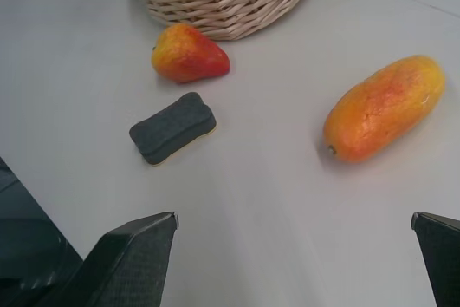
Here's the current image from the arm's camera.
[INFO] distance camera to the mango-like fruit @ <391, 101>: 24.8 cm
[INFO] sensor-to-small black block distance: 29.7 cm
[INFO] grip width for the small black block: 3.6 cm
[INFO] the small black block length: 7.0 cm
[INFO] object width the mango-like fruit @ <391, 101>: 5.0 cm
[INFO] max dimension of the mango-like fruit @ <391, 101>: 10.8 cm
